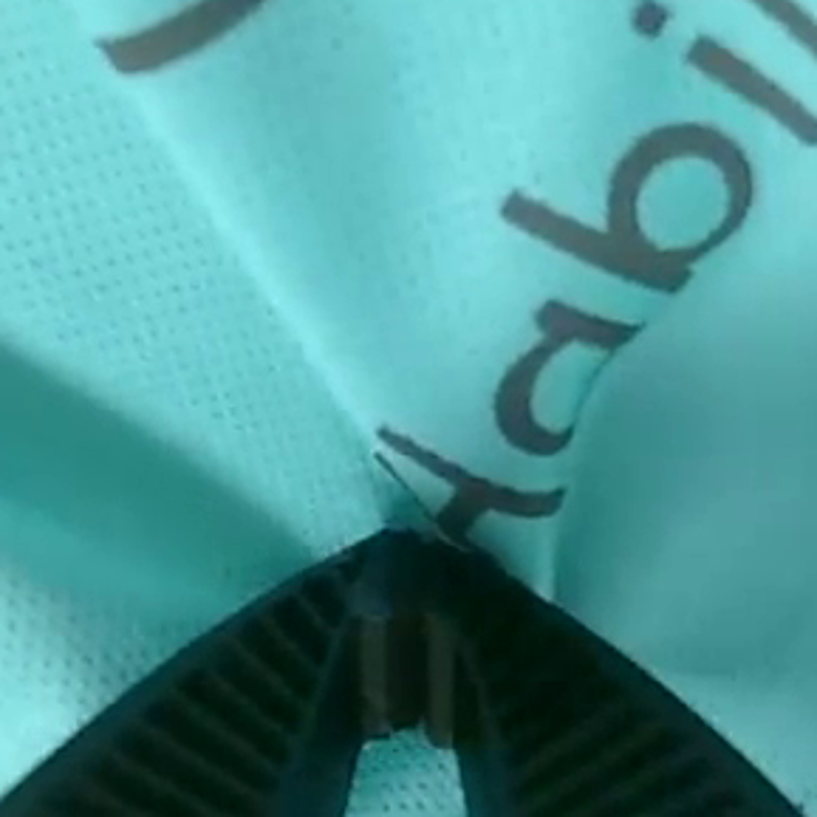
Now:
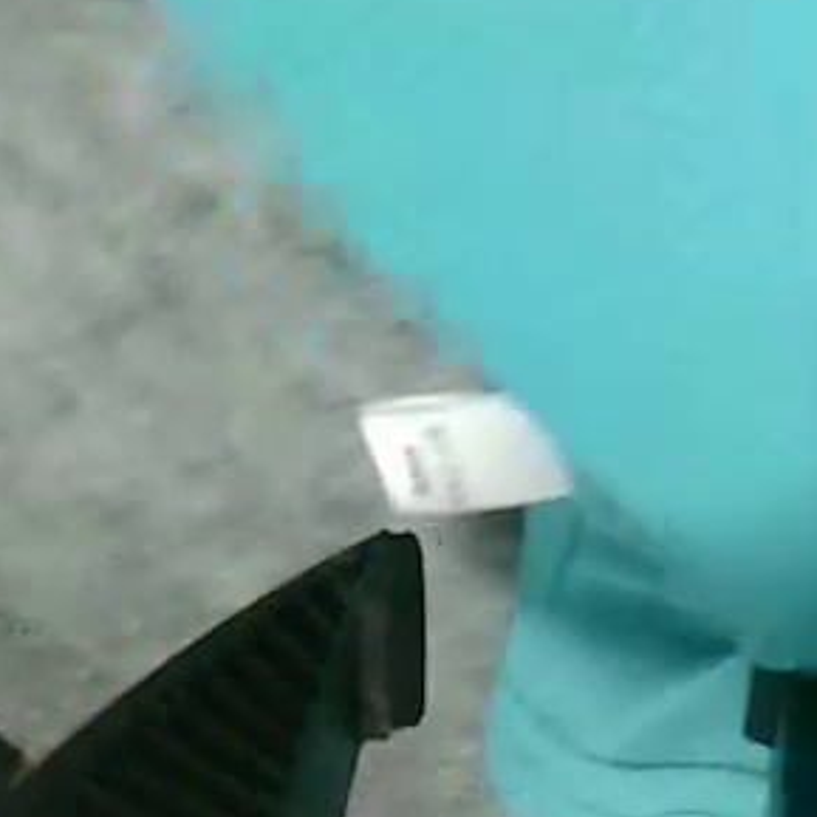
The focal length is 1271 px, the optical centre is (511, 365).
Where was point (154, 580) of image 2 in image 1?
out of view
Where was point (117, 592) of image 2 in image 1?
out of view
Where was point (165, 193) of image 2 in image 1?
out of view
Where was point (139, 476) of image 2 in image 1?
out of view
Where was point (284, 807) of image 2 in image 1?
on the gripper
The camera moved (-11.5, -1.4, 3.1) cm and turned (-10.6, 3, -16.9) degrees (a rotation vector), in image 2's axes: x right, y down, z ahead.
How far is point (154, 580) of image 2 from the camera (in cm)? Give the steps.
Same point in image 1: out of view, so can't triangulate
Estimated depth ≈ 14.0 cm
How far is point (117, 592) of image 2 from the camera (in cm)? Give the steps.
Same point in image 1: out of view, so can't triangulate
Estimated depth ≈ 14.2 cm
